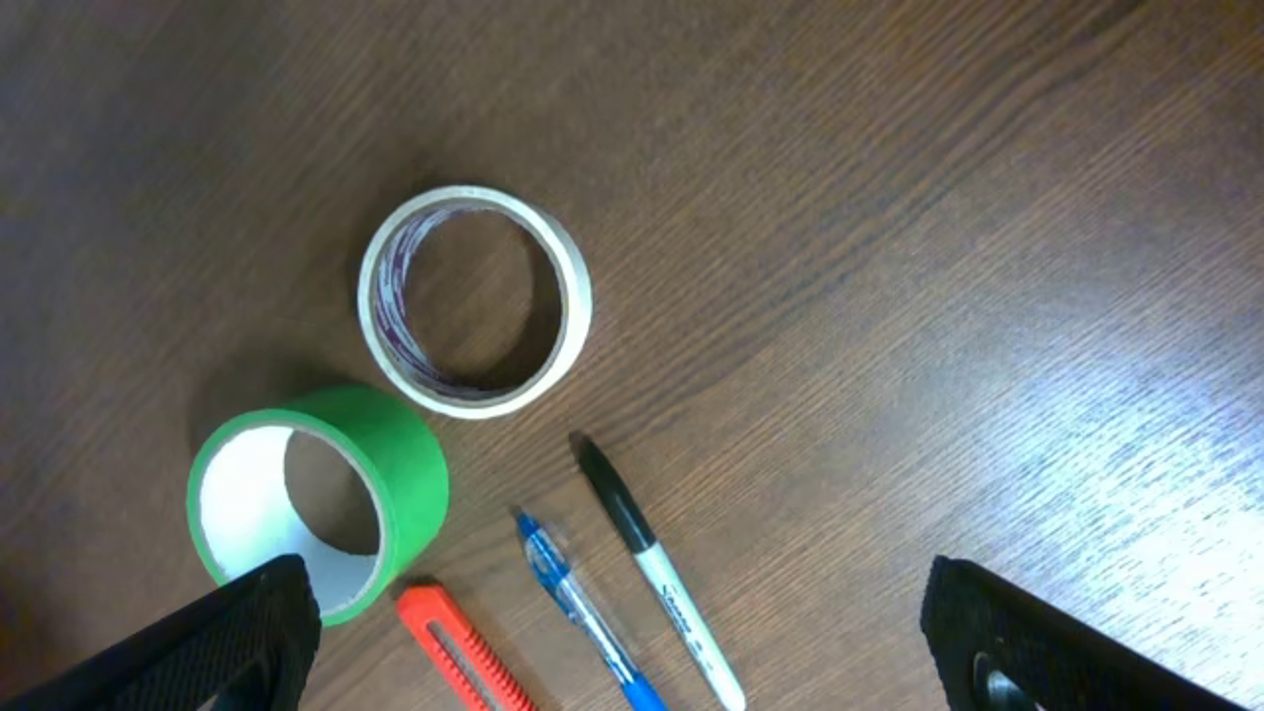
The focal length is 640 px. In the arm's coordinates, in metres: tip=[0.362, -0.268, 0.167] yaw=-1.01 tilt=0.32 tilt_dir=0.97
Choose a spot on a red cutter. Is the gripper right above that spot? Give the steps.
Red cutter: at (455, 644)
Where the gripper would land: (684, 382)
Error right in the picture ≈ -0.103 m
Error up in the picture ≈ -0.125 m
Picture right, in the arm's axes = (cos(yaw), sin(yaw)) = (cos(-1.01), sin(-1.01)) = (0.532, -0.847)
Picture up, in the arm's axes = (-sin(yaw), cos(yaw)) = (0.847, 0.532)
Move = error right · picture right + error up · picture up = -0.103 · (0.532, -0.847) + (-0.125) · (0.847, 0.532) = (-0.161, 0.021) m
New position = tip + move = (0.362, -0.268) + (-0.161, 0.021) = (0.201, -0.247) m
Distance to move = √((-0.161)² + 0.021²) = 0.162 m
Lined up (within 0.02 m)? 0.162 ≥ 0.02, so no
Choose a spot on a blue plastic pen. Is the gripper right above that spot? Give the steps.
Blue plastic pen: at (555, 575)
Where the gripper would land: (684, 382)
Error right in the picture ≈ -0.054 m
Error up in the picture ≈ -0.086 m
Picture right, in the arm's axes = (cos(yaw), sin(yaw)) = (cos(-1.01), sin(-1.01)) = (0.532, -0.847)
Picture up, in the arm's axes = (-sin(yaw), cos(yaw)) = (0.847, 0.532)
Move = error right · picture right + error up · picture up = -0.054 · (0.532, -0.847) + (-0.086) · (0.847, 0.532) = (-0.102, 0.000) m
New position = tip + move = (0.362, -0.268) + (-0.102, 0.000) = (0.260, -0.268) m
Distance to move = √((-0.102)² + 0.000²) = 0.102 m
Lined up (within 0.02 m)? 0.102 ≥ 0.02, so no
